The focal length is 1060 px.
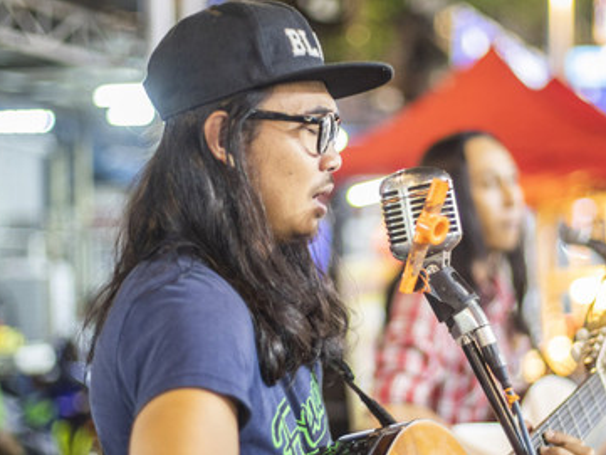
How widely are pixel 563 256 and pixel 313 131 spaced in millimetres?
11940

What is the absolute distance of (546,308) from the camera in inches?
452

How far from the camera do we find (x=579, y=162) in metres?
9.09

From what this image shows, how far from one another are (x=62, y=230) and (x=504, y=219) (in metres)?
14.2

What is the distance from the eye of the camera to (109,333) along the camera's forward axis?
196cm

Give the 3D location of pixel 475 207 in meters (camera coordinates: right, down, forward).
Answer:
(0.67, -0.08, 4.11)

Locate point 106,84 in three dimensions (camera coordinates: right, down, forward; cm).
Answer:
(-250, -182, 1394)

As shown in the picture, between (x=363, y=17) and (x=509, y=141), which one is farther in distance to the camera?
(x=363, y=17)

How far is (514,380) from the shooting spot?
3968 millimetres

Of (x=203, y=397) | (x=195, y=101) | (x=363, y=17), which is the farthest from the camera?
(x=363, y=17)

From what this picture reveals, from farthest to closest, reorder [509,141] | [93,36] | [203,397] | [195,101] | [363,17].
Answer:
[363,17] > [93,36] > [509,141] > [195,101] > [203,397]

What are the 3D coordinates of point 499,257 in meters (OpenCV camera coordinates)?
(0.79, 0.12, 4.26)

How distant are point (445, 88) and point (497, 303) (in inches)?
216

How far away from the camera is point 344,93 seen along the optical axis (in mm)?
2455

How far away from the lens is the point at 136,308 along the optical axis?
6.14 ft

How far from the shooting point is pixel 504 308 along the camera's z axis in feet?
13.6

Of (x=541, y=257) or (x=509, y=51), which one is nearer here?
(x=541, y=257)

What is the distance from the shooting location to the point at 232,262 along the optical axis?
2.06 m

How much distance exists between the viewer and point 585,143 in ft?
29.5

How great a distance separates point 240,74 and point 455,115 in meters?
7.30

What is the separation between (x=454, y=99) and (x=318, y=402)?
23.4 ft

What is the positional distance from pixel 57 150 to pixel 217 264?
17100mm

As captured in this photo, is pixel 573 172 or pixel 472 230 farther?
pixel 573 172
